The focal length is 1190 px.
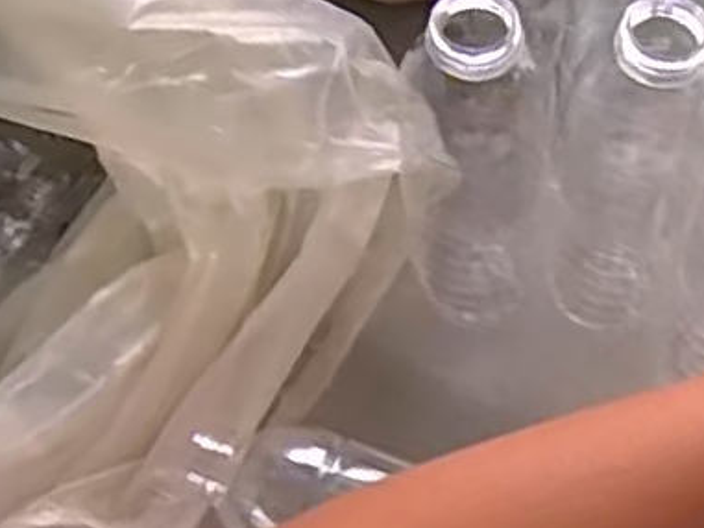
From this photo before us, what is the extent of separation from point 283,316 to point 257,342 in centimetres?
1.6

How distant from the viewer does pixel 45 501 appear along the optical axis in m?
0.49

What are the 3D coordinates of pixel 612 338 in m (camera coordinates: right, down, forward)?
(0.123, 0.036, 0.559)

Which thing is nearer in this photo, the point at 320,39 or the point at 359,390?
the point at 320,39

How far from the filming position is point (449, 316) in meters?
0.56

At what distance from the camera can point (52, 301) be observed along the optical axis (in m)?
0.56

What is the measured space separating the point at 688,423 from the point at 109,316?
0.28 meters

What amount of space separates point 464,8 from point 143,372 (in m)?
0.21

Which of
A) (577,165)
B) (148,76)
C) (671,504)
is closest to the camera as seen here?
(671,504)

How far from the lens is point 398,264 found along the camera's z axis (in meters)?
0.56

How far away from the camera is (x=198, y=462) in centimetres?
51.7

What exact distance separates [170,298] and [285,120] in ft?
0.29

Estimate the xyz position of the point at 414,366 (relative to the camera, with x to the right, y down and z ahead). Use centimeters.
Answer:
(3.0, 4.8, 56.7)

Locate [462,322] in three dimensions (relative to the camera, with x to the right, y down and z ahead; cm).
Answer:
(5.3, 2.7, 56.4)

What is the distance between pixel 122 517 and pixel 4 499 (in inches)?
1.82

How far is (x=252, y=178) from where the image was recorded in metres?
0.52

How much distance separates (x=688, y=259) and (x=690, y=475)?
0.27 m

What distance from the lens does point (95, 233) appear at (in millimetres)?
557

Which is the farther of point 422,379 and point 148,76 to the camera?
point 422,379

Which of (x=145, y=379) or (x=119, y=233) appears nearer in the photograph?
(x=145, y=379)

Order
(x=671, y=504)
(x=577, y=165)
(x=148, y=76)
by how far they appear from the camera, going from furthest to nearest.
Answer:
(x=577, y=165) > (x=148, y=76) > (x=671, y=504)

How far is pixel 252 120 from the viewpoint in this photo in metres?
0.51

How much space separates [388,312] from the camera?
565 millimetres
